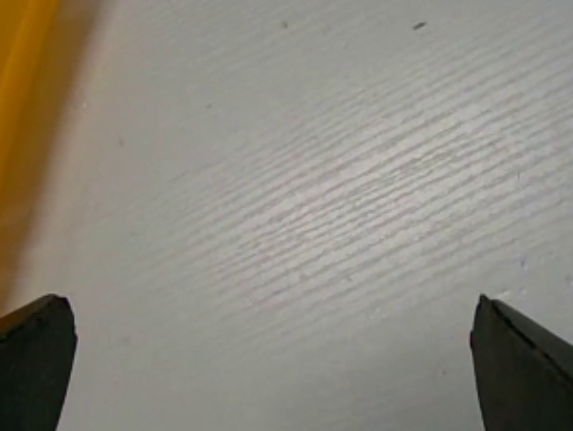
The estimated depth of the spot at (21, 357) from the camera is 12.2 cm.
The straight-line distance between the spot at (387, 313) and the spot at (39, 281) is 14.7 cm.
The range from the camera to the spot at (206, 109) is 29.4 cm.
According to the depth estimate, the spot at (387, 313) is 26.3 cm from the camera.
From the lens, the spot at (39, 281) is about 31.2 cm away.
